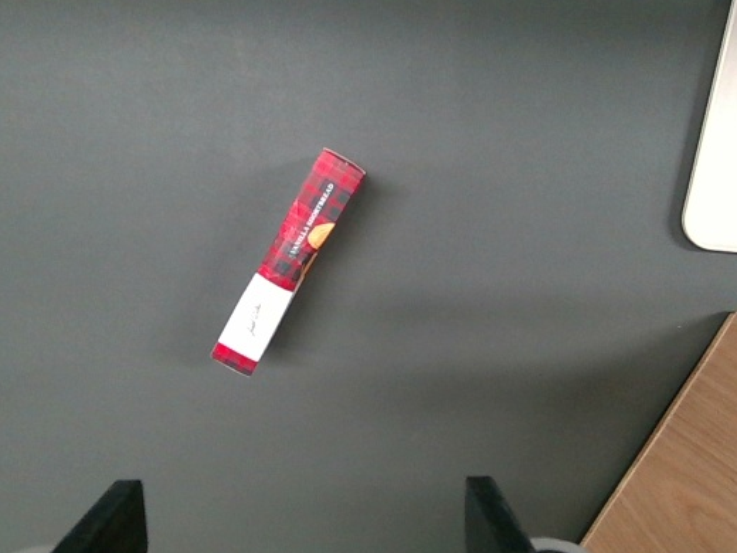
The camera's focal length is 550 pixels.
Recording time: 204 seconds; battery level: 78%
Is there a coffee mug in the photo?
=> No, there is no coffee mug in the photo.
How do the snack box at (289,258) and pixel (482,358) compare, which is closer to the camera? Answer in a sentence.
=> That would be the snack box at (289,258).
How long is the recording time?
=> The recording time is 204 seconds.
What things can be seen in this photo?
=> There is a red plaid and white shortbread box on a grey surface, a pale object with a rounded corner, a piece with a wood-grain surface, and two black gripper fingers.
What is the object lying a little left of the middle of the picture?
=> It is a narrow red plaid and white box of vanilla shortbread.
